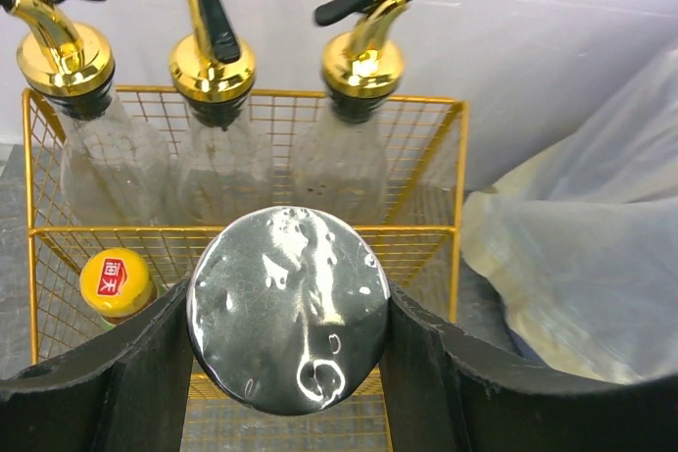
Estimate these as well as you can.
Distance of the small bottle near (x=337, y=154) from the lens? Round it.
8 in, roughly.
Check whether the silver-capped jar measures more than 4 in from side to side. Return a boolean.
false
I'd like the distance from the camera to the silver-capped jar. Round it.
It's about 5 in away.
